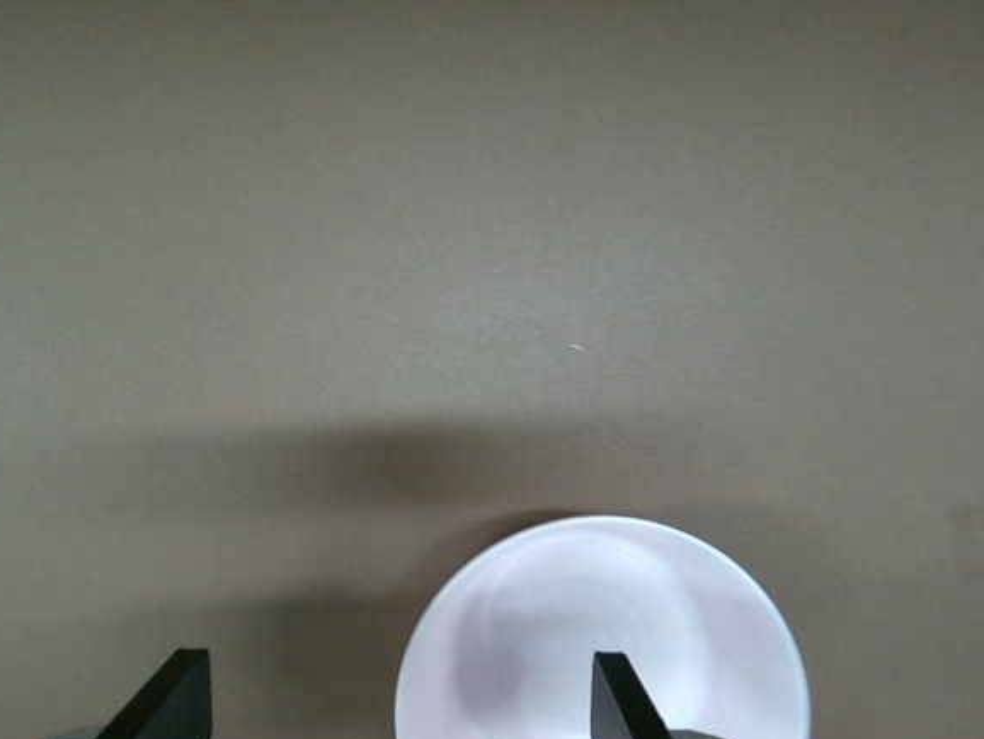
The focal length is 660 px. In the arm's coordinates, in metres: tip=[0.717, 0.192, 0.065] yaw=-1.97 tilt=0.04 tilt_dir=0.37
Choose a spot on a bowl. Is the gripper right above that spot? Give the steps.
Bowl: pixel (576, 656)
Where the gripper would land: (421, 578)
Error right in the image ≈ 0.055 m
Error up in the image ≈ -0.028 m
Image right, in the arm's axes = (cos(yaw), sin(yaw)) = (cos(-1.97), sin(-1.97)) = (-0.389, -0.921)
Image up, in the arm's axes = (-sin(yaw), cos(yaw)) = (0.921, -0.389)
Move = error right × image right + error up × image up = 0.055 × (-0.389, -0.921) + (-0.028) × (0.921, -0.389) = (-0.047, -0.040) m
Goal = tip + move = (0.717, 0.192) + (-0.047, -0.040) = (0.670, 0.152) m
Distance to move = √((-0.047)² + (-0.040)²) = 0.062 m
Lined up (within 0.02 m)? 0.062 ≥ 0.02, so no
